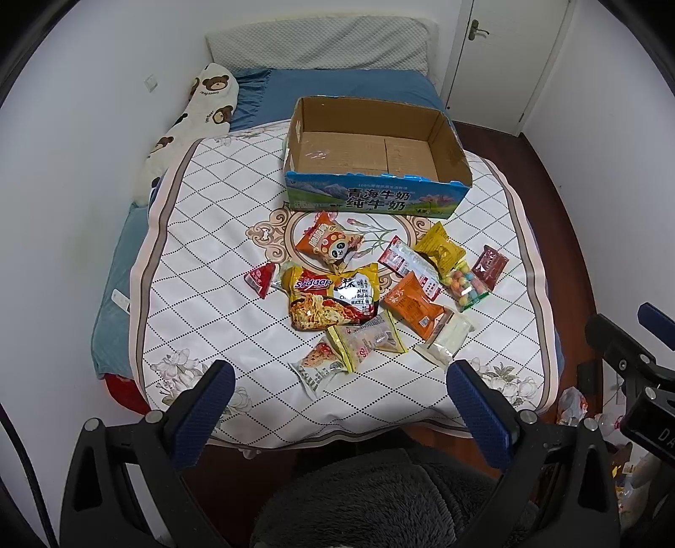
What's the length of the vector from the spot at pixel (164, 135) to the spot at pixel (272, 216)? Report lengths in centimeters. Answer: 106.8
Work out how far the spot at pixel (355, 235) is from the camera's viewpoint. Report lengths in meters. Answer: 0.431
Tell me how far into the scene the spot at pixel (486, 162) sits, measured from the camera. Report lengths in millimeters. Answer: 512
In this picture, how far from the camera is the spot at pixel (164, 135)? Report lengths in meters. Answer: 0.899
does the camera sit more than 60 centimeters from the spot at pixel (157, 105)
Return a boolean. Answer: True
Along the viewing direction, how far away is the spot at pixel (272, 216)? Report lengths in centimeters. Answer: 43.8
